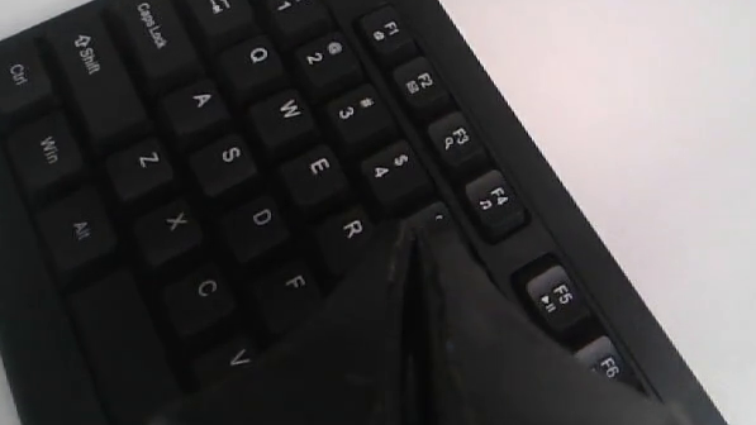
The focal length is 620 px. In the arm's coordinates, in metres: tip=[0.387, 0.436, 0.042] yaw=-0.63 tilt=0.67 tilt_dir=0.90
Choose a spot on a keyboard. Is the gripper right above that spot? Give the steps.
Keyboard: pixel (191, 175)
Spot straight below the gripper: (403, 303)
Offset right in the image ≈ -0.056 m
Offset up in the image ≈ 0.031 m
Image right, in the arm's axes = (cos(yaw), sin(yaw)) = (cos(-0.63), sin(-0.63)) = (0.808, -0.589)
Image up, in the arm's axes = (-sin(yaw), cos(yaw)) = (0.589, 0.808)
Move = offset right × image right + offset up × image up = -0.056 × (0.808, -0.589) + 0.031 × (0.589, 0.808) = (-0.027, 0.058) m
Goal = tip + move = (0.387, 0.436) + (-0.027, 0.058) = (0.360, 0.494) m
Length of the move = √((-0.027)² + 0.058²) = 0.064 m
Lined up (within 0.02 m)? 0.064 ≥ 0.02, so no
